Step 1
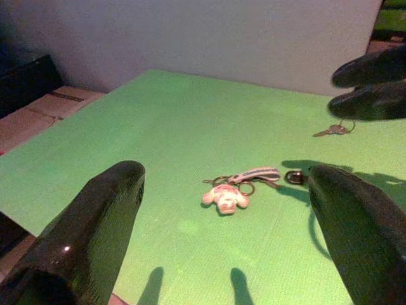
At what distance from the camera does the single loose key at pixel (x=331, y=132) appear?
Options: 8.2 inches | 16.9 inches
16.9 inches
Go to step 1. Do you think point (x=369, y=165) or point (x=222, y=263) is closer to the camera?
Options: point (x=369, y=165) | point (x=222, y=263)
point (x=222, y=263)
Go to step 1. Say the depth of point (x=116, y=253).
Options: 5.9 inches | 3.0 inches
3.0 inches
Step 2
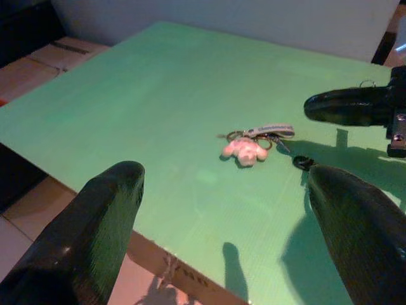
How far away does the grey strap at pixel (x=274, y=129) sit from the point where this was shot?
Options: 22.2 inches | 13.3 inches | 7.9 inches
13.3 inches
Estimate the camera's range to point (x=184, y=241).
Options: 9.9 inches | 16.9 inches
9.9 inches
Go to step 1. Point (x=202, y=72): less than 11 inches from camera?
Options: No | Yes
No
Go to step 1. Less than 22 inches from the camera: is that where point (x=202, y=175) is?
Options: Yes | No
Yes
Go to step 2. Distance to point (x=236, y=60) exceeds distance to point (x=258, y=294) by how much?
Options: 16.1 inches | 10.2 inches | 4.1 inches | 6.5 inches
10.2 inches
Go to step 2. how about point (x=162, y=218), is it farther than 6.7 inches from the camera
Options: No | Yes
Yes
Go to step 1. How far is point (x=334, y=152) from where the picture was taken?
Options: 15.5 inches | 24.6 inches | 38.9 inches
15.5 inches
